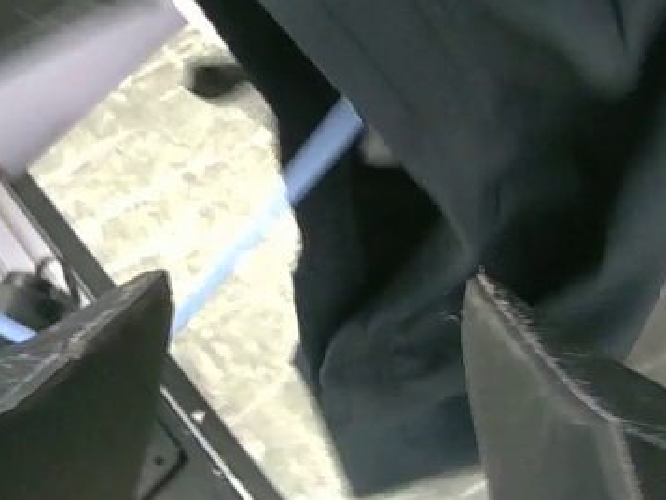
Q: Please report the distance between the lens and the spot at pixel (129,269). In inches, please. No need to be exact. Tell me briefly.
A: Along the camera's viewing axis, the spot at pixel (129,269) is 24in out.
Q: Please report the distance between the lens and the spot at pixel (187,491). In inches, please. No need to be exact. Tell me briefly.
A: Along the camera's viewing axis, the spot at pixel (187,491) is 20in out.
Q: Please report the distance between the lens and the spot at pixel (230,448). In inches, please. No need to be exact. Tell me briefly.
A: Along the camera's viewing axis, the spot at pixel (230,448) is 20in out.
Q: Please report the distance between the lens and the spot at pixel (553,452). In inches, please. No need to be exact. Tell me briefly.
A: Along the camera's viewing axis, the spot at pixel (553,452) is 3in out.
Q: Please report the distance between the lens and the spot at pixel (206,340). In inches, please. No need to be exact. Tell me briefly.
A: Along the camera's viewing axis, the spot at pixel (206,340) is 22in out.
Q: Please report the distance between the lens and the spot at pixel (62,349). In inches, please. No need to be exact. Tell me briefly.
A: Along the camera's viewing axis, the spot at pixel (62,349) is 4in out.
